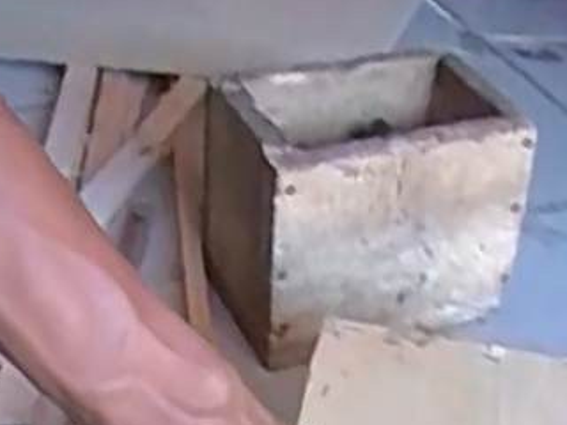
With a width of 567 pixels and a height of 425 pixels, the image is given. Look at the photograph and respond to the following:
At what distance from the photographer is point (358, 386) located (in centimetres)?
59.9

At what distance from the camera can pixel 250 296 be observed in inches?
32.27

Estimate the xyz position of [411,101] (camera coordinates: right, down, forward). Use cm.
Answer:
(9.2, -8.0, 86.8)

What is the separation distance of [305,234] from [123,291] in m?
0.314

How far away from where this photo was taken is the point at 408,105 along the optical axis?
2.859 ft

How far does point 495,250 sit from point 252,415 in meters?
0.407

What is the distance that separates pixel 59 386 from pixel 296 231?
323 mm

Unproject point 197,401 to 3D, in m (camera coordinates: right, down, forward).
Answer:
(-0.032, 0.071, 0.460)

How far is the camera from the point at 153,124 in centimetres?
101.1

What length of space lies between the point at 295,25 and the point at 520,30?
231 millimetres

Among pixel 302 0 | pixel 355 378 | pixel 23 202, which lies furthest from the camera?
pixel 302 0

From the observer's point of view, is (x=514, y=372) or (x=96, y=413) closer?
(x=96, y=413)

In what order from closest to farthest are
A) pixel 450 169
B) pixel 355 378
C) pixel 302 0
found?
pixel 355 378 → pixel 450 169 → pixel 302 0

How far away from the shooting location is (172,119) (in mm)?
992

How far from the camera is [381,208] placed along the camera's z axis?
2.595ft

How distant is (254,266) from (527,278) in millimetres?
334

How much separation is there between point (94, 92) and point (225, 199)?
12.13 inches

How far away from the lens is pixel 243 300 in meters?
0.830

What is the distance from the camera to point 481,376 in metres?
0.597

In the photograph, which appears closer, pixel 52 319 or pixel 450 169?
pixel 52 319

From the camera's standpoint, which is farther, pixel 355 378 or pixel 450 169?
pixel 450 169

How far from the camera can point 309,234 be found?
0.765 meters

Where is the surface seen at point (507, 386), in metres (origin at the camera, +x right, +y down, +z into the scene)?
(0.115, 0.089, 0.614)
